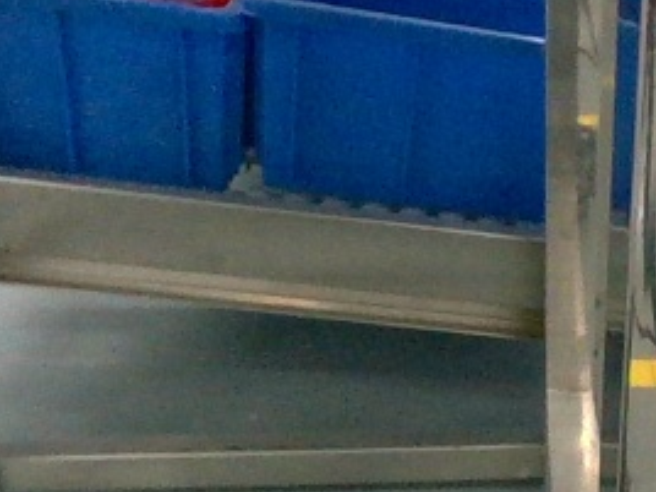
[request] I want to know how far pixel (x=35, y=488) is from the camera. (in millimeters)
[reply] Maybe 1004 mm.
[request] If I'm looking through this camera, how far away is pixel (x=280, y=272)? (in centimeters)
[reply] It's 90.7 cm away.
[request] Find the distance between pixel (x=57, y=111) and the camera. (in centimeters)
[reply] It's roughly 92.1 cm from the lens.
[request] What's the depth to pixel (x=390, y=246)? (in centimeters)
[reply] 87.9 cm or so.
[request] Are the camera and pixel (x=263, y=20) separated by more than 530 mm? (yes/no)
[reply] yes
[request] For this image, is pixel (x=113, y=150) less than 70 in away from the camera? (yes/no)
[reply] yes
